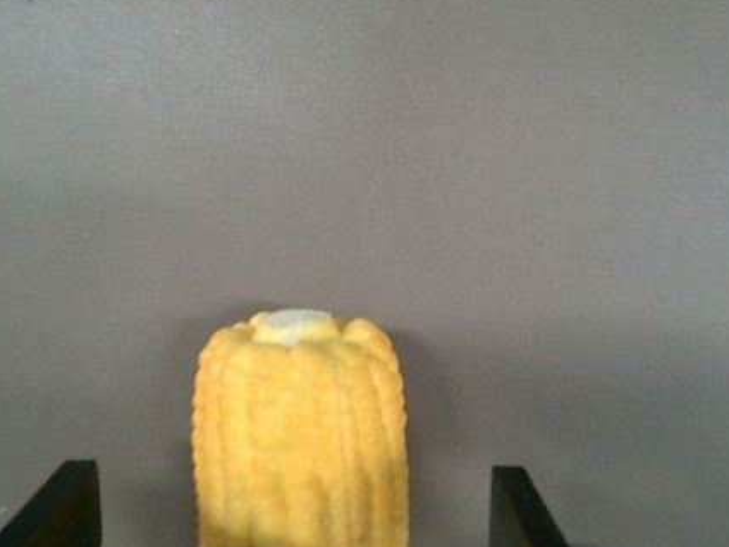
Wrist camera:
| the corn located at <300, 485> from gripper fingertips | 2 centimetres. |
